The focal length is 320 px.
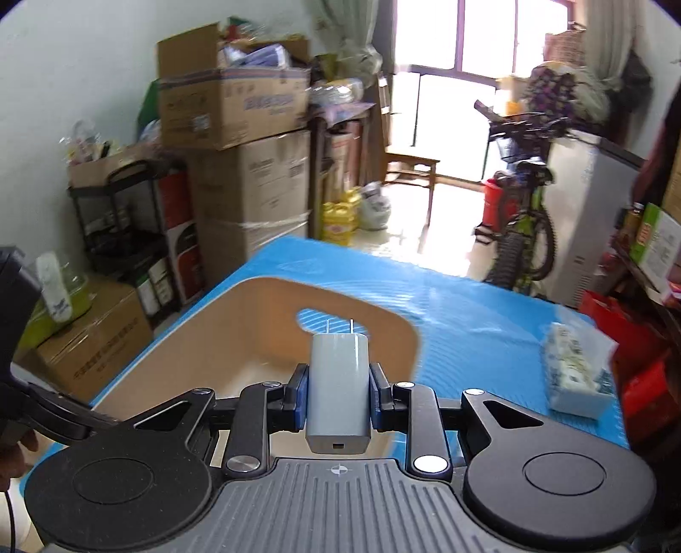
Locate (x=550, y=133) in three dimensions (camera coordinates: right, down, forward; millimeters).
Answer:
(889, -697, 989)

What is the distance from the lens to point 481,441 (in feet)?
0.220

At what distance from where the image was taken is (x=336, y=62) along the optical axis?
1.444 metres

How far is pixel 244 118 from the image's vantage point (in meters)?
0.759

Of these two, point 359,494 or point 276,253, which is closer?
point 359,494

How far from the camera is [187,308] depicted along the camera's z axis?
1.184 meters

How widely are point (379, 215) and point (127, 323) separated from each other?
1.390m

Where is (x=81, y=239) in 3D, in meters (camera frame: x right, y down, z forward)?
(-0.975, -0.224, 0.896)

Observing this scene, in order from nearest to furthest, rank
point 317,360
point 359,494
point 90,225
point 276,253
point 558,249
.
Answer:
point 359,494 → point 317,360 → point 276,253 → point 90,225 → point 558,249

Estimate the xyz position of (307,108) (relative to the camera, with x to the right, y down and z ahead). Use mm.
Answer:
(-117, -715, 1039)

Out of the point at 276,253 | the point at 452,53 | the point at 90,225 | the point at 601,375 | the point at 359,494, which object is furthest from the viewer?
the point at 452,53

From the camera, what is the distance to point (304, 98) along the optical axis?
0.993 m

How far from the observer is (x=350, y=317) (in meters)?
0.321

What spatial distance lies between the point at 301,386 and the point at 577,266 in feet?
5.022

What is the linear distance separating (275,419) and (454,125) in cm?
320.0

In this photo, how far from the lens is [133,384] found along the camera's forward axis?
0.218m

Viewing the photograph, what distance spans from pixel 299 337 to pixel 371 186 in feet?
5.416

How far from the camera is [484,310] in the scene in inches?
19.58

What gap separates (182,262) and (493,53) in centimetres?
300.0

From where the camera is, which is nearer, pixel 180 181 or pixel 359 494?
pixel 359 494

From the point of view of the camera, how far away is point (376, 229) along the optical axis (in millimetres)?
1827

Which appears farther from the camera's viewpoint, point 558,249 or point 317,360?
point 558,249

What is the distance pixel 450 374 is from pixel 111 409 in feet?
1.241
